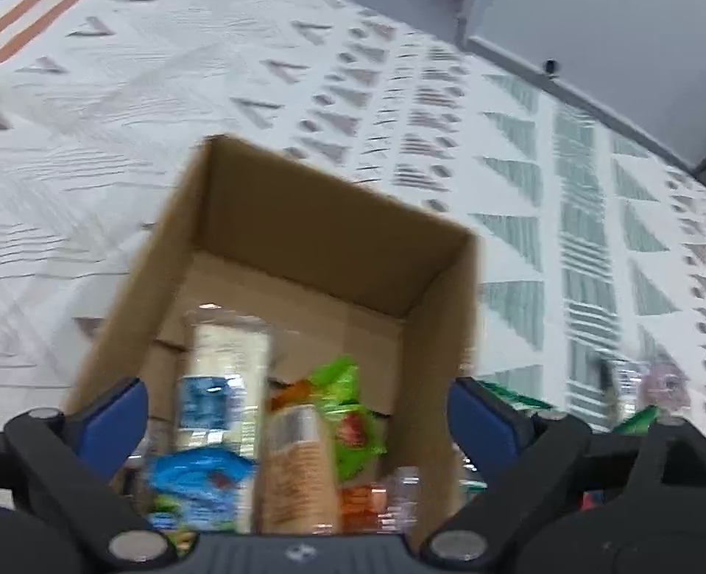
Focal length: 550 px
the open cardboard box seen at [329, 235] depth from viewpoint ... 30.2 centimetres
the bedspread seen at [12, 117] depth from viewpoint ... 35.3 centimetres
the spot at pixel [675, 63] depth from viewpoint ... 134.3 centimetres
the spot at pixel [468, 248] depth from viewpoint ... 28.4 centimetres
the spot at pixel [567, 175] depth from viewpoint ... 54.6 centimetres
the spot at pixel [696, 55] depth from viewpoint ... 129.5 centimetres
